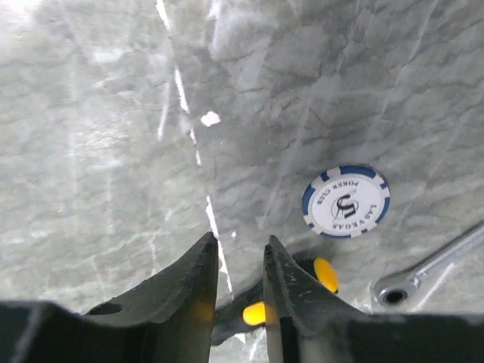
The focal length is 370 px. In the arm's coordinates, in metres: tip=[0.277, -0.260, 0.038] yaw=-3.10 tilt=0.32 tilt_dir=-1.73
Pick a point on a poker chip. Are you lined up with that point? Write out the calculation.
Poker chip: pixel (345, 203)
Where the gripper would land: (239, 203)
Error right in the image ≈ 0.048 m
Error up in the image ≈ 0.001 m
Image right, in the arm's axes = (cos(yaw), sin(yaw)) = (cos(-3.10), sin(-3.10)) = (-0.999, -0.042)
Image up, in the arm's axes = (-sin(yaw), cos(yaw)) = (0.042, -0.999)
Move = error right × image right + error up × image up = 0.048 × (-0.999, -0.042) + 0.001 × (0.042, -0.999) = (-0.048, -0.003) m
Goal = tip + move = (0.277, -0.260) + (-0.048, -0.003) = (0.229, -0.263) m
Length of the move = √((-0.048)² + (-0.003)²) = 0.048 m
Lined up (within 0.02 m)? 0.048 ≥ 0.02, so no
